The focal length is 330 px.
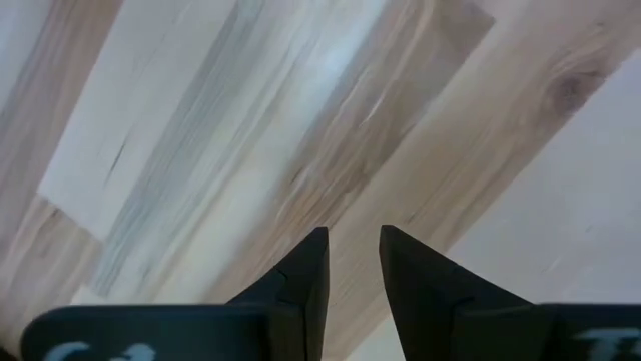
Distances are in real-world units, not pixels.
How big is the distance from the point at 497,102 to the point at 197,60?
0.122m

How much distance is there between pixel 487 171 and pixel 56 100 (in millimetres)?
196

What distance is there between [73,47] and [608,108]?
22.1 cm

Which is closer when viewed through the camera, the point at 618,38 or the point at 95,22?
the point at 618,38

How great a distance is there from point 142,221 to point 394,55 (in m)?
0.138

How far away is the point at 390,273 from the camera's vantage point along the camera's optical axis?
0.093 metres

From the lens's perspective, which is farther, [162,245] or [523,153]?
[162,245]

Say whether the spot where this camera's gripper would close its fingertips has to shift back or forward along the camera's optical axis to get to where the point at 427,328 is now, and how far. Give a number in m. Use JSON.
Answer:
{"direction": "back", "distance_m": 0.040}

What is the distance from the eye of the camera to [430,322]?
0.068 metres

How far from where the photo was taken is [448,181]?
0.426ft

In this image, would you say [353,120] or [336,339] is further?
[336,339]

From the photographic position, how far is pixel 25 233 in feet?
0.563

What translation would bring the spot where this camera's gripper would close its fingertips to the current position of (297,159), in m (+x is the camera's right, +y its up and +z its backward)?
(-0.021, 0.029, -0.029)

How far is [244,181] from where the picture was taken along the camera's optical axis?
0.145 meters

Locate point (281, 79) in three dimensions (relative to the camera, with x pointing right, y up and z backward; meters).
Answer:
(-0.017, 0.043, -0.133)

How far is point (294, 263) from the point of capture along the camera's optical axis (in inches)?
2.98

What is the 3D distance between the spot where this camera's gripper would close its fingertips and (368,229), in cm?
3.1

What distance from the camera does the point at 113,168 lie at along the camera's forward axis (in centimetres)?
15.5

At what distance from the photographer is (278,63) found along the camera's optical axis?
0.132 meters

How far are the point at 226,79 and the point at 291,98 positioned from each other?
30 mm

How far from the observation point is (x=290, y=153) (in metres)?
0.139

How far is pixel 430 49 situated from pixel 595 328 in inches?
4.32

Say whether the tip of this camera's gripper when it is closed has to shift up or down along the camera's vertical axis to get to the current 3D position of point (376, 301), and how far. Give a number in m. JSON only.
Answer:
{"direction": "down", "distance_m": 0.034}

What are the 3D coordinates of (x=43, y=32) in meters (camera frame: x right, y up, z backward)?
(-0.128, 0.069, -0.147)

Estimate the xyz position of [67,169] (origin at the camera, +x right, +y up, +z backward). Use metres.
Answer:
(-0.127, 0.007, -0.160)
